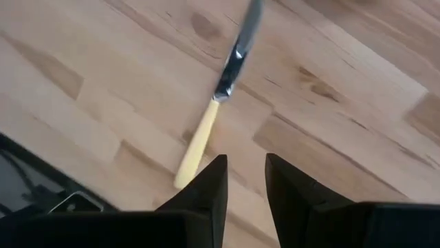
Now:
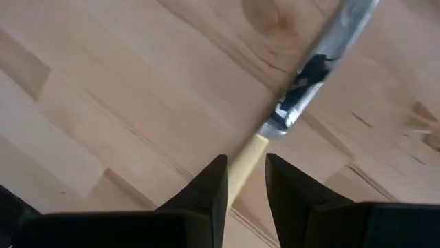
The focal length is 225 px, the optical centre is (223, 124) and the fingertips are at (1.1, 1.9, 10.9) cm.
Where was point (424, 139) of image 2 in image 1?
[312, 89]
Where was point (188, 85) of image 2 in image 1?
[165, 75]
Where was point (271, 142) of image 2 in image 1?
[221, 104]
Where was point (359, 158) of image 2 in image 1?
[277, 107]
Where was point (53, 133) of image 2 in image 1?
[86, 120]
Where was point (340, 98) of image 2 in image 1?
[257, 70]
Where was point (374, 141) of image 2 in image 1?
[284, 95]
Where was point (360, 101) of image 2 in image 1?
[269, 70]
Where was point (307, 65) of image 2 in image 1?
[233, 53]
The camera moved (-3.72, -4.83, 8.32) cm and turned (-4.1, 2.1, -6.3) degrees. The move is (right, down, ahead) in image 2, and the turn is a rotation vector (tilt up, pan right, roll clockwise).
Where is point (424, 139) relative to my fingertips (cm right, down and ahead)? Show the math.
Same point in image 1: (312, 89)
Lens distortion: small
With the camera's turn undone = (312, 89) rotated by (4.1, -2.1, 6.3) degrees = (308, 83)
Disparity in x = 308 - 424 = -116 px
Pixels from centre = 308 - 223 = 85 px
Depth = (focal length · move right - pixels from centre · move ahead) / disparity = (225 · (-3.72) - 85 · 8.32) / (-116) = (-837 - 707.2) / (-116) = -1544.2 / (-116) = 13.3 cm
Right of the camera ≈ 12.1 cm
Down from the camera ≈ 0.9 cm
Offset = (right, down, depth) - fingertips = (12.1, 0.9, 13.3) - (1.1, 1.9, 10.9) = (11.0, -1.0, 2.4) cm
Between the fingers? no
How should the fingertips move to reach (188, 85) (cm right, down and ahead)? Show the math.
Same point in image 1: (165, 75)
Lens distortion: small
With the camera's turn undone = (165, 75) rotated by (4.1, -2.1, 6.3) degrees = (162, 51)
Disparity in y = 51 - 85 = -34 px
Pixels from centre = 51 - 124 = -73 px
Depth = (focal length · move down - pixels from centre · move ahead) / disparity = (225 · (-4.83) - (-73) · 8.32) / (-34) = (-1086.75 - (-607.36)) / (-34) = -479.39 / (-34) = 14.1 cm
Right of the camera = (x - centre x) · depth / focal length = (188 - 223) · 14.1 / 225 = -2.2 cm
Down from the camera = (y - centre y) · depth / focal length = (85 - 124) · 14.1 / 225 = -2.4 cm
Offset = (right, down, depth) - fingertips = (-2.2, -2.4, 14.1) - (1.1, 1.9, 10.9) = (-3.3, -4.3, 3.2) cm
Between the fingers? no
